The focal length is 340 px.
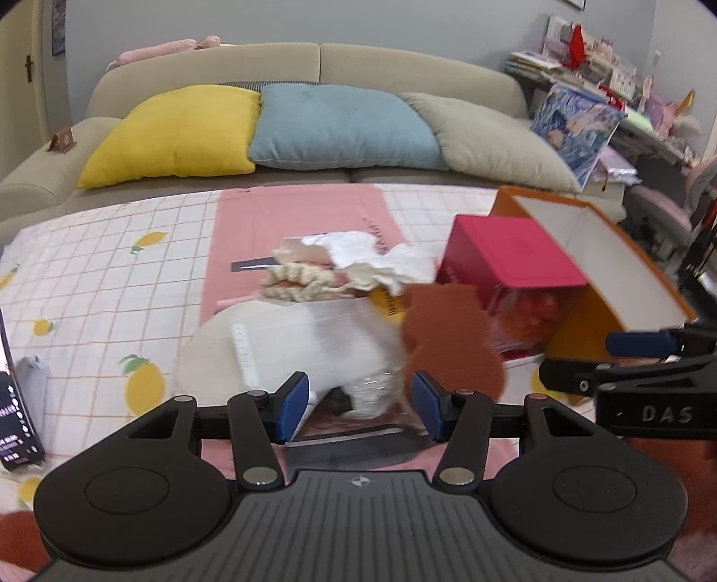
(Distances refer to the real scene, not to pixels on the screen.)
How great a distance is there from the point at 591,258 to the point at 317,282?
489 mm

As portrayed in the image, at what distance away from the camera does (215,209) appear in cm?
51.9

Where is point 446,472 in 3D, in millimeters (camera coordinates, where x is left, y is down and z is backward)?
(-17, 36, -61)

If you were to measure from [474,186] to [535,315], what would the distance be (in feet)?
1.742

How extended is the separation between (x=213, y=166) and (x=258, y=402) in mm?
623

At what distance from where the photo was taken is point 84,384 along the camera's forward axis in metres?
0.264

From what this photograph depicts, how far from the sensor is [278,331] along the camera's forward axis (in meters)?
0.266

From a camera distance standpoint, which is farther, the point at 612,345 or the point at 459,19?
the point at 459,19

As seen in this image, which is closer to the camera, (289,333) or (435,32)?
(289,333)

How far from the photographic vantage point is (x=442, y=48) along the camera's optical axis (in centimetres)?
122.3

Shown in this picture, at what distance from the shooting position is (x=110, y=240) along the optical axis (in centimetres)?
44.0

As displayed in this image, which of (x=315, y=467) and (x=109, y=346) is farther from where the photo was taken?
(x=109, y=346)

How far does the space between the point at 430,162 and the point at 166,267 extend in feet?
1.909

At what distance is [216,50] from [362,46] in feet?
1.956

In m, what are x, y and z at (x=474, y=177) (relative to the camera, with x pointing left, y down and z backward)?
(-0.273, -0.295, -0.739)

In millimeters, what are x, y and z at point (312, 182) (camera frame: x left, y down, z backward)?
(101, -241, -659)

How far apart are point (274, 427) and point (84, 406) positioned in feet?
1.038

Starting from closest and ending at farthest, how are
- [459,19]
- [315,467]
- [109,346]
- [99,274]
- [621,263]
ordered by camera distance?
[315,467]
[109,346]
[99,274]
[621,263]
[459,19]

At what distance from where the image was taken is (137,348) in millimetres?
312

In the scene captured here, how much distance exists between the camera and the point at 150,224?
0.478 meters

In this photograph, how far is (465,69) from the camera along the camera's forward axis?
1185 mm

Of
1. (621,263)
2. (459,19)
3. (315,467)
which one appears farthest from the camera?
(459,19)

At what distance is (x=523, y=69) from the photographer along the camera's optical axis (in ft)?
3.942
